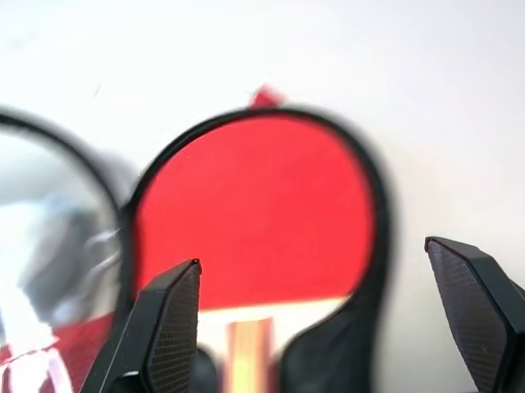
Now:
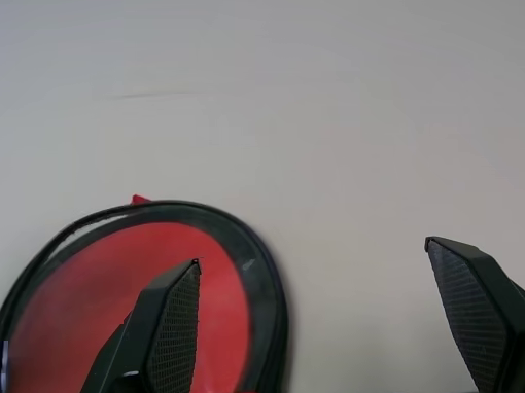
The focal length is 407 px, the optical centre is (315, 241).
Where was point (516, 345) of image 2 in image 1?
on the gripper
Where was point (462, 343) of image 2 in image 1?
on the gripper
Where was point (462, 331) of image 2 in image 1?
on the gripper
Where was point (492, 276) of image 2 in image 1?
on the gripper
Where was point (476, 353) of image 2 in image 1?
on the gripper
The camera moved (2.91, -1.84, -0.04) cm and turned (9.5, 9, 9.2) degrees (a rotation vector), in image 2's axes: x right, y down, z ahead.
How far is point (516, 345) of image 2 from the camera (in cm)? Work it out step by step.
Match in image 1: it moves with the camera, so can't triangulate
Depth by eye ≈ 8.4 cm
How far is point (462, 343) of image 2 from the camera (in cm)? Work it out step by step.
Match in image 1: it moves with the camera, so can't triangulate
Depth by eye ≈ 11.0 cm
